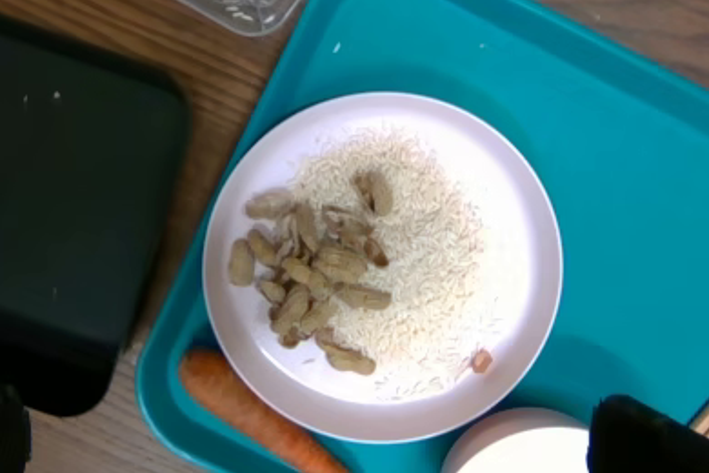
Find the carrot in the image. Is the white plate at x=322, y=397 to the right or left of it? Right
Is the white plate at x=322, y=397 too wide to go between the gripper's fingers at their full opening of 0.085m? Yes
